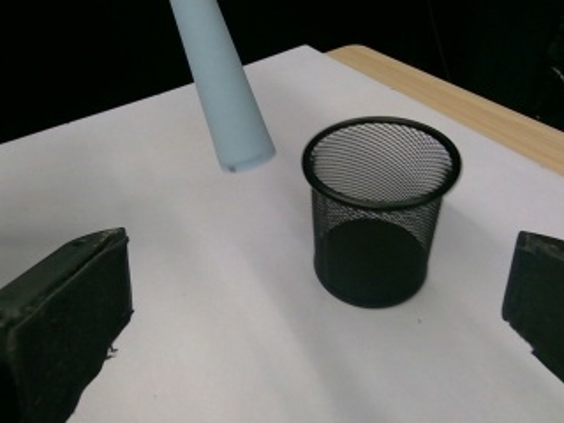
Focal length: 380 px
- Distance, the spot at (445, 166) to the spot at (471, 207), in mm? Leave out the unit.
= 116
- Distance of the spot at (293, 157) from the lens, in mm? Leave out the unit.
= 397
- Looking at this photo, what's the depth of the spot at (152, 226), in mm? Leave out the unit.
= 345
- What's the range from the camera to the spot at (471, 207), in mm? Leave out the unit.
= 321
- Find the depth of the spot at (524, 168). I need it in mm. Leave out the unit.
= 344
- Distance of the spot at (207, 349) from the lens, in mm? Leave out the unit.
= 255
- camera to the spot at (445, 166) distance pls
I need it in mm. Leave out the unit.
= 226
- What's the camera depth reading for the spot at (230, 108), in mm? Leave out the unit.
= 190
